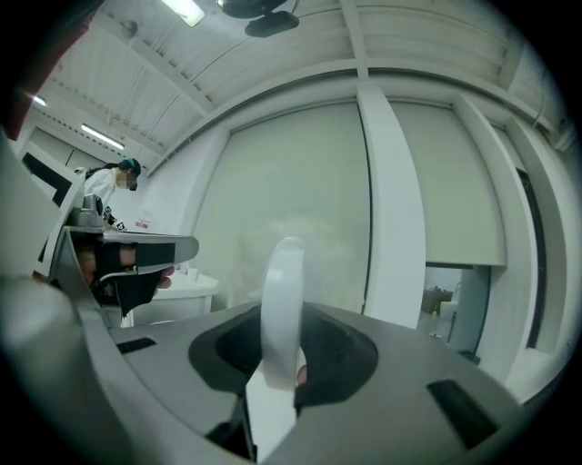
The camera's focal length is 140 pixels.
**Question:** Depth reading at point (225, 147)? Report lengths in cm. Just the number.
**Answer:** 136.1

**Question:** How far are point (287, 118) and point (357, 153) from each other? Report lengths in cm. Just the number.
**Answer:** 82.9

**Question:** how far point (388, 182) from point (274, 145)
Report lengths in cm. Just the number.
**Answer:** 96.0

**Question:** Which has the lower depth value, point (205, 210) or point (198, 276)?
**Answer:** point (198, 276)

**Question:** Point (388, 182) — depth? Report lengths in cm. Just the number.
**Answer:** 56.5

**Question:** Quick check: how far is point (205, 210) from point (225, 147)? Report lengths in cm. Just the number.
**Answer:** 79.9

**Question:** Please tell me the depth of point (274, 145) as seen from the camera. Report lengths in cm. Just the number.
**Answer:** 107.5

